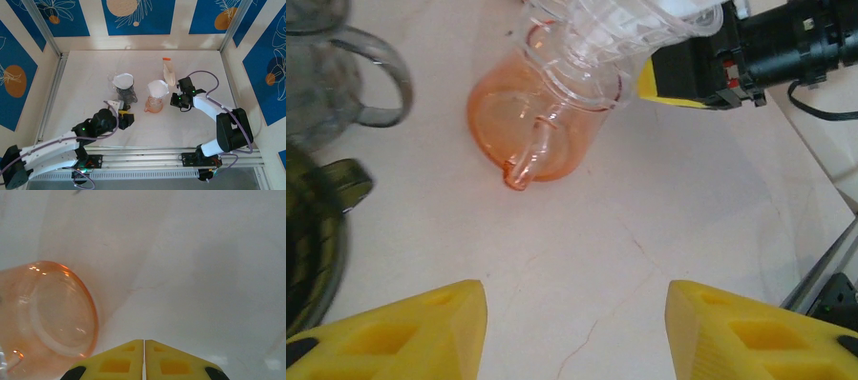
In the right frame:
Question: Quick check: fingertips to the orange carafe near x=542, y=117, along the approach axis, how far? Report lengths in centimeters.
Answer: about 15.8 centimeters

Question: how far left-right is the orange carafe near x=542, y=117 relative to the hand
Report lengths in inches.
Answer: 0.8 inches to the left

